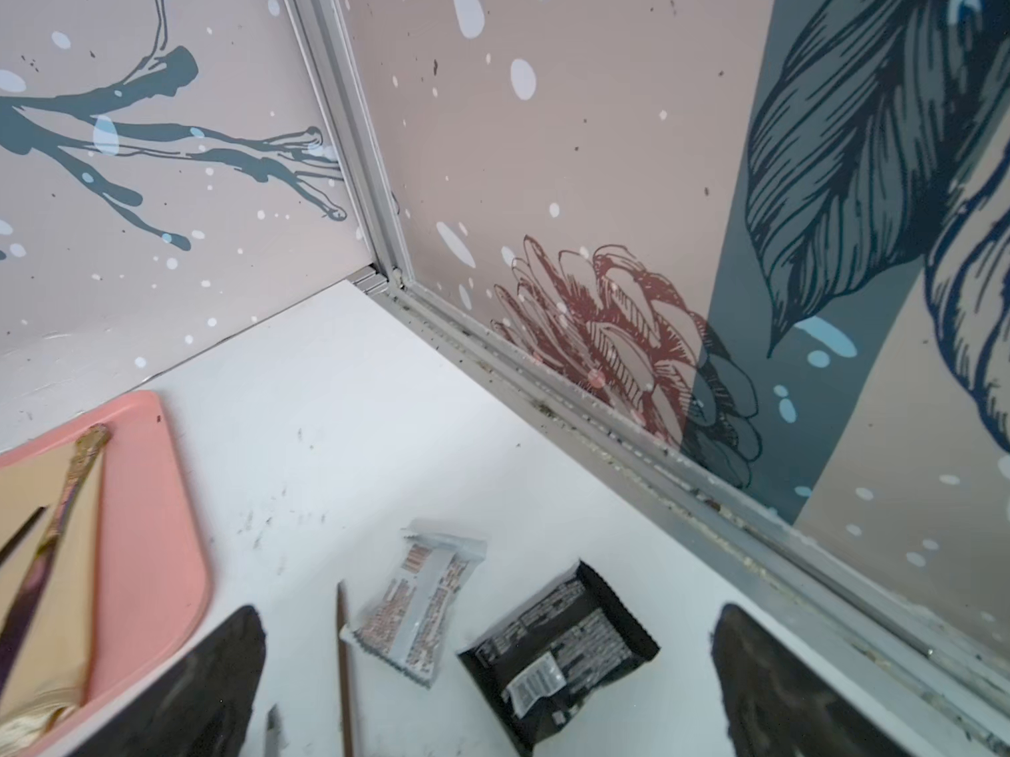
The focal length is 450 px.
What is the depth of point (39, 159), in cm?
40.1
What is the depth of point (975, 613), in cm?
24.5
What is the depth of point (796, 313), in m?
0.246
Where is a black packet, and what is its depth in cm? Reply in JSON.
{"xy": [558, 650], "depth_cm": 22.0}
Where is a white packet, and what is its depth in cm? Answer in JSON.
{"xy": [423, 606], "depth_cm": 24.4}
